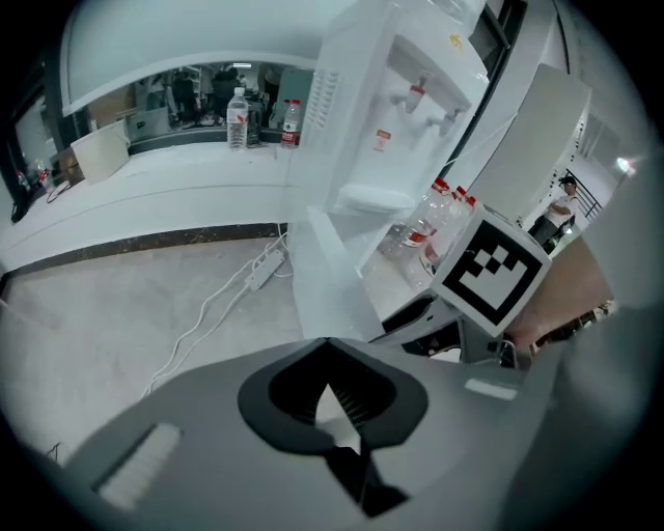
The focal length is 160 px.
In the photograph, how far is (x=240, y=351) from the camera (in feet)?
1.41

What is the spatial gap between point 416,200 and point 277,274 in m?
0.57

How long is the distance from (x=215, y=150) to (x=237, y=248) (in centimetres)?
42.5

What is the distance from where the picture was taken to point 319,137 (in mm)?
290

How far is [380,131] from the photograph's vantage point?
23.1 cm

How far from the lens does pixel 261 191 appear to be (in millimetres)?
552

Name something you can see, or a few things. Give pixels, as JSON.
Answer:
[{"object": "door", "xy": [327, 280]}, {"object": "white water dispenser", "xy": [405, 105]}]

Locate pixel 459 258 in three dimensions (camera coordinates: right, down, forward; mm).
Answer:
(82, -3, 84)

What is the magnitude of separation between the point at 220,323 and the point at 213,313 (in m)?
0.05

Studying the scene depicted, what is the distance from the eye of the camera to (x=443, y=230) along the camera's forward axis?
65.5 centimetres

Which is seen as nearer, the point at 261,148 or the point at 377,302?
the point at 261,148

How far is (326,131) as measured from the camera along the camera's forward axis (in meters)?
0.26

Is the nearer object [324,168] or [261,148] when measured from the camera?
[324,168]

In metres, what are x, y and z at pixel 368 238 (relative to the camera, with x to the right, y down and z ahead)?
(0.139, -0.095, 0.568)

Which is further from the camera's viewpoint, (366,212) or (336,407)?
(336,407)

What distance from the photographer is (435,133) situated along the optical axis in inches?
9.11

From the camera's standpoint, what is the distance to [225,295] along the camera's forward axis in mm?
521

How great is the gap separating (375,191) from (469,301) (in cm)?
31.5
